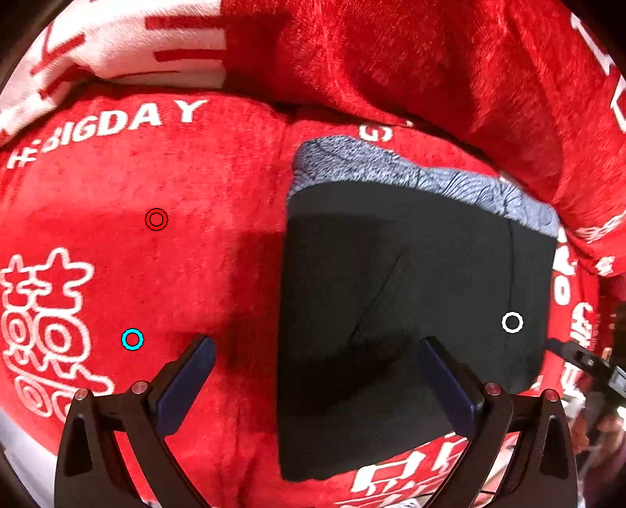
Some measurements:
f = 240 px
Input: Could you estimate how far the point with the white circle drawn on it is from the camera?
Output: 13.7 centimeters
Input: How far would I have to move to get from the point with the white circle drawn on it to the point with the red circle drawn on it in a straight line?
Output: 28.3 centimeters
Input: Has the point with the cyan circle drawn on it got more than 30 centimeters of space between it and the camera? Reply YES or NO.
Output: NO
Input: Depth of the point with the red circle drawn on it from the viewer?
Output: 14.8 centimeters
